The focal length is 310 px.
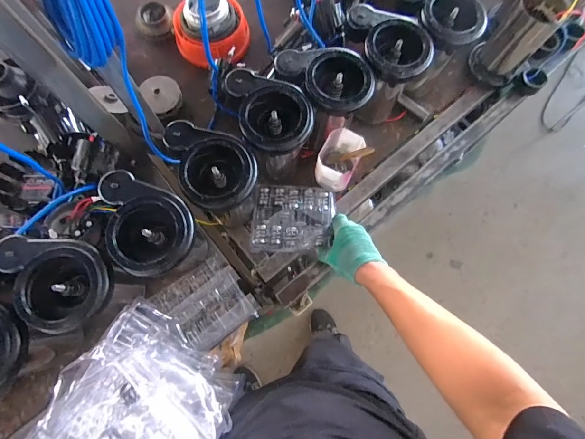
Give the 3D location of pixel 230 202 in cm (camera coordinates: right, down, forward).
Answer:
(-9.5, -2.6, 48.1)

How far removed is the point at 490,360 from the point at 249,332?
3.547ft

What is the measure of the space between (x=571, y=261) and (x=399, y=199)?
1323 millimetres

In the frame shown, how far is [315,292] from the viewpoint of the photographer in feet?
4.515

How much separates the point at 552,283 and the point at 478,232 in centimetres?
35.7

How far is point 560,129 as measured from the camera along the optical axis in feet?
4.937

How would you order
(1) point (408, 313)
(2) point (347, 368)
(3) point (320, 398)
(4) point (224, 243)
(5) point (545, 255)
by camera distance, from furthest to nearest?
(5) point (545, 255)
(4) point (224, 243)
(2) point (347, 368)
(1) point (408, 313)
(3) point (320, 398)

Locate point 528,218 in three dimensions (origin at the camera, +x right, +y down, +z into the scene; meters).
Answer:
(1.108, -0.006, 1.476)

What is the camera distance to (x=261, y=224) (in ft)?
2.041

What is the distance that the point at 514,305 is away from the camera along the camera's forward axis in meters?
1.361

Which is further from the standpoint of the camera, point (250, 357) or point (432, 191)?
point (432, 191)

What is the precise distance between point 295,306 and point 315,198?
26.2 cm

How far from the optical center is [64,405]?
0.336 meters

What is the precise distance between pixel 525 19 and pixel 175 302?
83.5 cm

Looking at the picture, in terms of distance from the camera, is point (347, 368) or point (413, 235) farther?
point (413, 235)

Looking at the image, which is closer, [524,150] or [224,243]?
[224,243]

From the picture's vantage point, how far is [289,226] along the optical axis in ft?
2.037

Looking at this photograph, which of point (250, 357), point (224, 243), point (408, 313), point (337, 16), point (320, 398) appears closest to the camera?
point (320, 398)

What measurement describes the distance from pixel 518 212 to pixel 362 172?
1195 mm

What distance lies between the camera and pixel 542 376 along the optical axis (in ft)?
4.439

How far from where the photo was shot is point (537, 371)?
1.361 metres

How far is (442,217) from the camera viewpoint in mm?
1491

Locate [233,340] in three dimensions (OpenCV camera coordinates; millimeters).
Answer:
(-232, 479, 1244)
